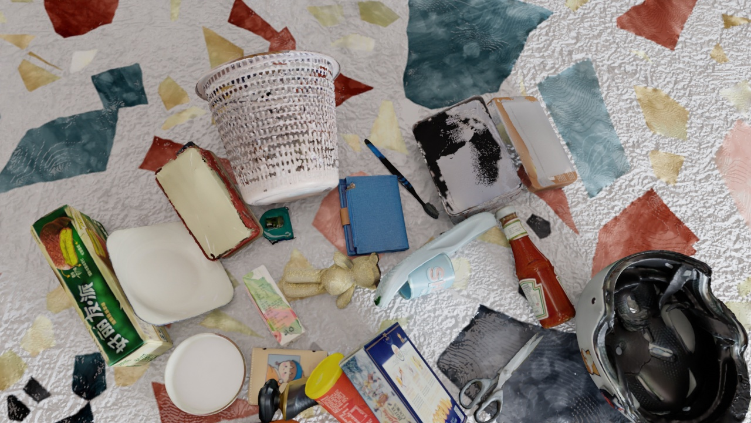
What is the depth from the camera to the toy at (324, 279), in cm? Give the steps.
Edges: (282, 275), (380, 280)
Actual size across the view ≈ 15.2 cm
Size in pixels = √((380 - 282)² + (280 - 275)²) = 98 px
Focal length ≈ 540 px
Distance from the camera = focal length × actual size / size in pixels = 540 × 15.2 / 98 = 83.8 cm
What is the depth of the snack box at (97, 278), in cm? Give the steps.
Edges: (56, 208), (145, 362)
Actual size across the view ≈ 25.9 cm
Size in pixels = √((145 - 56)² + (362 - 208)²) = 178 px
Distance from the camera = focal length × actual size / size in pixels = 540 × 25.9 / 178 = 78.6 cm
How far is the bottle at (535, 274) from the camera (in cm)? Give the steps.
Edges: (501, 208), (560, 324)
Actual size across the view ≈ 21.2 cm
Size in pixels = √((560 - 501)² + (324 - 208)²) = 130 px
Distance from the camera = focal length × actual size / size in pixels = 540 × 21.2 / 130 = 88.1 cm
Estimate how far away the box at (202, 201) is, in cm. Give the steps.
Edges: (178, 151), (241, 248)
Actual size across the view ≈ 17.8 cm
Size in pixels = √((241 - 178)² + (248 - 151)²) = 116 px
Distance from the camera = focal length × actual size / size in pixels = 540 × 17.8 / 116 = 82.9 cm
